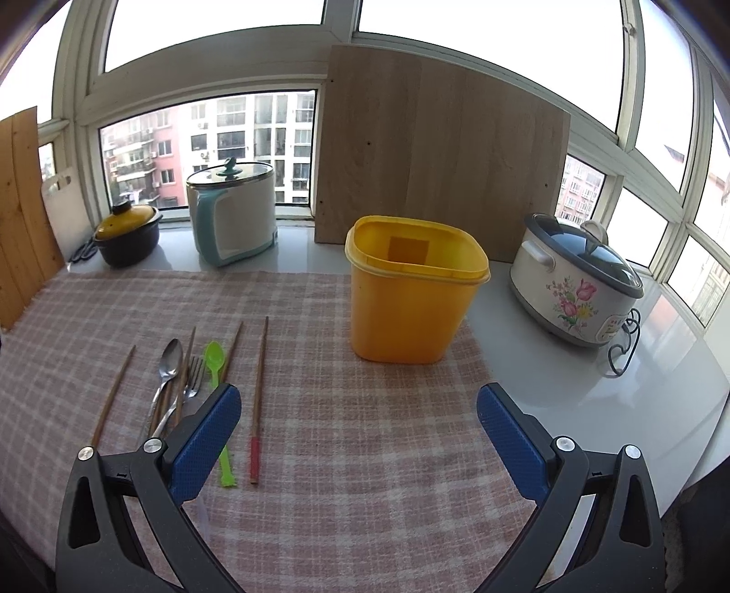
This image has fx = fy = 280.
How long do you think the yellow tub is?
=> 6.8 inches
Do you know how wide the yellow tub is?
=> 4.7 inches
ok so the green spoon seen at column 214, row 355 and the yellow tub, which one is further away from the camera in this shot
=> the green spoon
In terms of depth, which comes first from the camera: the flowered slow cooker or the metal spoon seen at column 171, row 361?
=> the metal spoon
